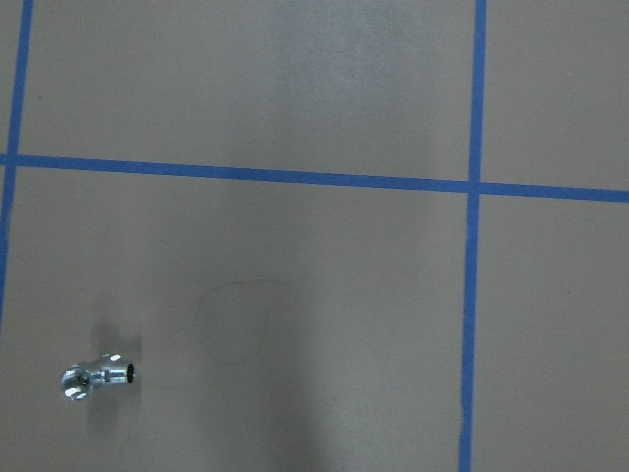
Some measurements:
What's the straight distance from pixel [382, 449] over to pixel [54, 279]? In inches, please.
Roughly 12.4 inches.
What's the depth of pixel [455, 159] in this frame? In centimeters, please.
Roughly 38.9 centimeters.
